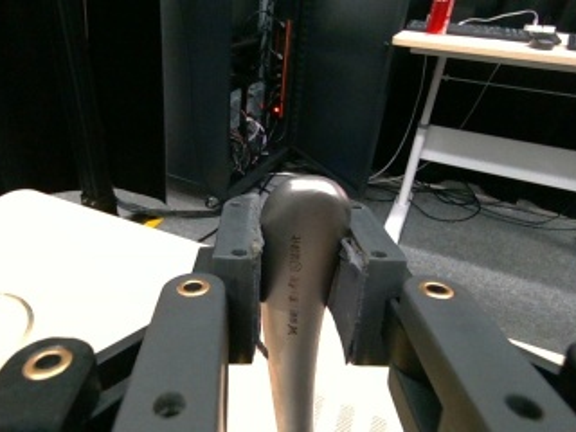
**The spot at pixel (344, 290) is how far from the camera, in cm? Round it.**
Estimated at 9 centimeters.

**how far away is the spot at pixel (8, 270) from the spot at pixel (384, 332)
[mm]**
Just about 421 millimeters.

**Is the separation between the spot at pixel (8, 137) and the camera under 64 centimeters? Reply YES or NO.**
NO

